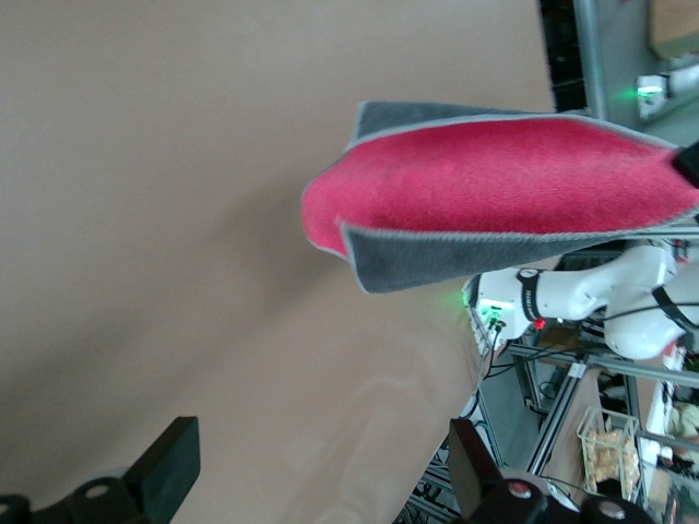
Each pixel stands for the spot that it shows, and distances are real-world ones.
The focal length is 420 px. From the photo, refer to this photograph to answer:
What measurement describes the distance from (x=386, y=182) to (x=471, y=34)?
2.942ft

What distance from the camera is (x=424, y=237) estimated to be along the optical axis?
314 mm

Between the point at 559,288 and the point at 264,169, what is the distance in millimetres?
753

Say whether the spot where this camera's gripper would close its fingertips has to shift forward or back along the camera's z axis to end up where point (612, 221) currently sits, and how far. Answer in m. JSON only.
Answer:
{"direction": "forward", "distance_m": 0.079}

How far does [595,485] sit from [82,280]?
2213 millimetres

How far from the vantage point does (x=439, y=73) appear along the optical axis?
93.5 centimetres

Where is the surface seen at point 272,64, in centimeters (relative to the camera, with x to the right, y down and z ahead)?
(-11.9, -30.0, 62.5)

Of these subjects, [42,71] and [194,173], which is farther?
[194,173]

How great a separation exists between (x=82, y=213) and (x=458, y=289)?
0.792m

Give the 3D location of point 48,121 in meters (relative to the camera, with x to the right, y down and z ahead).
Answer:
(-0.315, -0.150, 0.434)

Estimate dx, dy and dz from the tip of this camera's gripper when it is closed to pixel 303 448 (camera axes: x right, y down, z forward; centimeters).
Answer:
(-7.1, 23.4, 52.4)

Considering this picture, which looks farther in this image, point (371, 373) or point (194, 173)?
point (371, 373)

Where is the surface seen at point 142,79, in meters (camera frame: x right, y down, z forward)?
(-0.249, -0.222, 0.497)

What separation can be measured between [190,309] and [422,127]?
377 millimetres

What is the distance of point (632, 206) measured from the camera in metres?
0.235

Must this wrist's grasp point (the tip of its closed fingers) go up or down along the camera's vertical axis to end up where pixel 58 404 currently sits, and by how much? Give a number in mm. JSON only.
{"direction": "down", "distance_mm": 85}

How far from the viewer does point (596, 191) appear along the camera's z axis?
0.805 ft

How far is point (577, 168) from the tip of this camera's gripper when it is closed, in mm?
210

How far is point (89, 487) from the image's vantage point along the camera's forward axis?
0.340ft

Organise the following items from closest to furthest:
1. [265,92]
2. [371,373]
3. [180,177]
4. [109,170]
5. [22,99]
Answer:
[22,99] → [109,170] → [180,177] → [265,92] → [371,373]

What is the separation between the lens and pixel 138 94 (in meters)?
0.494

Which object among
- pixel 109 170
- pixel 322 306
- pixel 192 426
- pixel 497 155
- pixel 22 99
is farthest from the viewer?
pixel 322 306

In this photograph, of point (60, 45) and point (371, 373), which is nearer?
point (60, 45)

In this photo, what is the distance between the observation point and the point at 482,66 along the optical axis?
1071 mm

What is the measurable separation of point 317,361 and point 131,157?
0.410m

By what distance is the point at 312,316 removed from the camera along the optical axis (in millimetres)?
696

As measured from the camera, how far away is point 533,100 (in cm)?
131.0
